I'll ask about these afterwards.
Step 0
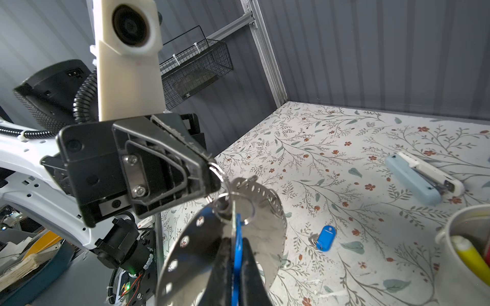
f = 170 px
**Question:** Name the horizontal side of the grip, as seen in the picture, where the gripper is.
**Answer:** right

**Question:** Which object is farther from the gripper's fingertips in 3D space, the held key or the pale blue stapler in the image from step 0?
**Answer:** pale blue stapler

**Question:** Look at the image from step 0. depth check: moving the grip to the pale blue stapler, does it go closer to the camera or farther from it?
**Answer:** farther

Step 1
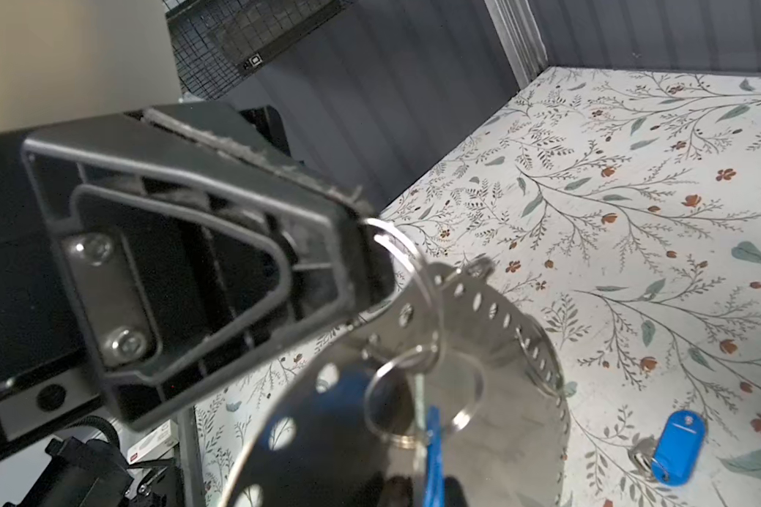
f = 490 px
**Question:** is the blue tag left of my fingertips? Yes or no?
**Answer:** No.

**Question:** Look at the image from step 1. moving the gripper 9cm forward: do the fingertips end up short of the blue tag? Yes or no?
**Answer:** Yes.

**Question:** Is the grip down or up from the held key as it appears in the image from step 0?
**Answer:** up

